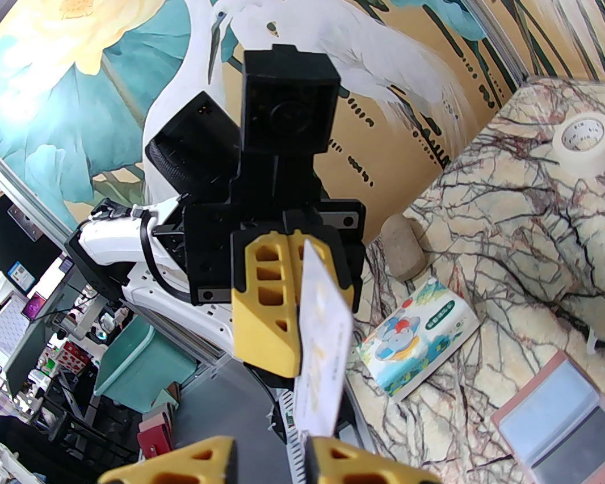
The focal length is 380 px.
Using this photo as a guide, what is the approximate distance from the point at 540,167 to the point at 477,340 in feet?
1.00

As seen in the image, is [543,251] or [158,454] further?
[158,454]

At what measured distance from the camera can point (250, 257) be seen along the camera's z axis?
6.58 inches

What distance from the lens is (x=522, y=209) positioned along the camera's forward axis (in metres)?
0.49

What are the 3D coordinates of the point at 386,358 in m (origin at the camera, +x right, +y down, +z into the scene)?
(0.101, 0.138, 0.431)

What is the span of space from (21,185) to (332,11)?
743mm

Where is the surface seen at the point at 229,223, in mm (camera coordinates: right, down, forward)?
(-38, -10, 196)

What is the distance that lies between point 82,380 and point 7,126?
3369 millimetres

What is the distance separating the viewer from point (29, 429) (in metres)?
1.84

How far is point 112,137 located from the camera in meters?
0.65

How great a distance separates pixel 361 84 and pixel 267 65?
2.015ft

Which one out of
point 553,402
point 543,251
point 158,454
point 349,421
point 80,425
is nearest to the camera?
point 553,402

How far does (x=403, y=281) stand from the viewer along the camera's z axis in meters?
0.59

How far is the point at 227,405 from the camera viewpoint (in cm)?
69.8

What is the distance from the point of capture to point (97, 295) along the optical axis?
80.7 centimetres

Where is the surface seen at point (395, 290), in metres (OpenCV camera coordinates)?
(0.150, 0.077, 0.597)

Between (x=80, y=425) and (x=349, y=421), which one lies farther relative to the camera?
(x=80, y=425)

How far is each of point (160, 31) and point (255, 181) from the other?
58.3 cm

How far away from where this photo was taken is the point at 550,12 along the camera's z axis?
49.2cm

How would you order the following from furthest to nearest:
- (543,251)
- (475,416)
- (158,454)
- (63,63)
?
(158,454) > (63,63) > (543,251) > (475,416)

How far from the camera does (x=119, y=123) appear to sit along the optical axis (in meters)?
0.65

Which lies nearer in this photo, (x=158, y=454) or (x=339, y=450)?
(x=339, y=450)

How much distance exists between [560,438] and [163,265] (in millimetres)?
413
